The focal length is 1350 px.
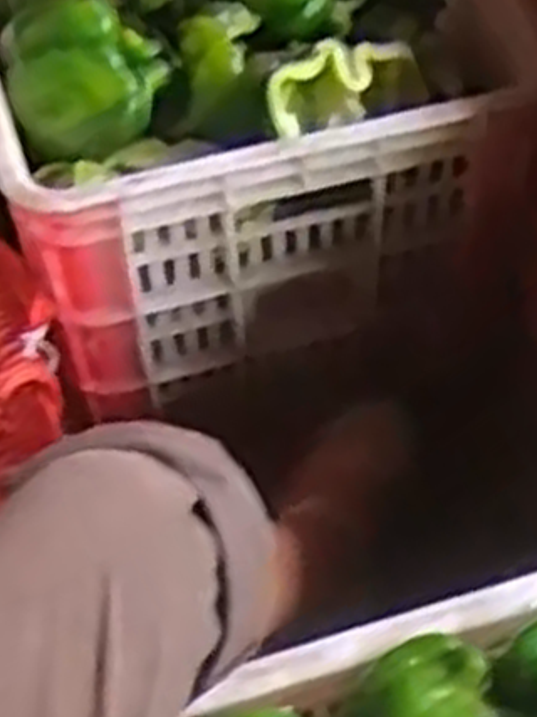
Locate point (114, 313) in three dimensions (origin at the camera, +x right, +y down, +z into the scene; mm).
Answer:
(-101, -29, 901)

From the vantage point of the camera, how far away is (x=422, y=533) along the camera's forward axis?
1047mm

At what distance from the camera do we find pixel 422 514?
1.04 metres

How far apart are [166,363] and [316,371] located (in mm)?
109

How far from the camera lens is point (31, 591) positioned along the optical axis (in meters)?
0.48

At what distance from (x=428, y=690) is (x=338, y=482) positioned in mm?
465

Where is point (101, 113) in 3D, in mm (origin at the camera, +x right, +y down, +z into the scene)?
(-109, -159, 896)

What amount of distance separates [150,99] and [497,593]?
44.3cm

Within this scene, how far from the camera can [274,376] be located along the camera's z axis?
3.199 feet

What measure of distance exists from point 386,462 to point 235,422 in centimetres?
12.3

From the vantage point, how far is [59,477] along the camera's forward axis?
0.51m

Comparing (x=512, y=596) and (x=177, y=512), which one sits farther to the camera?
(x=512, y=596)

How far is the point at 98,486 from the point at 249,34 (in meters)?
0.49

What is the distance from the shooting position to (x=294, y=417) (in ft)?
3.28

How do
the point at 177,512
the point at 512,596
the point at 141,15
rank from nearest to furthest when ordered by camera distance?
the point at 177,512
the point at 512,596
the point at 141,15

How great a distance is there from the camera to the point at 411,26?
0.96 metres

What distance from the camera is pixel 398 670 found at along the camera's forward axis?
0.58 metres

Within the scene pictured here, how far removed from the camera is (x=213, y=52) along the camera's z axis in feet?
2.95

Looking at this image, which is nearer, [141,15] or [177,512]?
[177,512]

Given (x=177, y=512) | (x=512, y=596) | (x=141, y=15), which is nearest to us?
(x=177, y=512)

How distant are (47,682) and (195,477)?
0.378 feet

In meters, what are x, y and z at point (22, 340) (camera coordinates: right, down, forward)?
(-0.162, -0.012, 0.899)
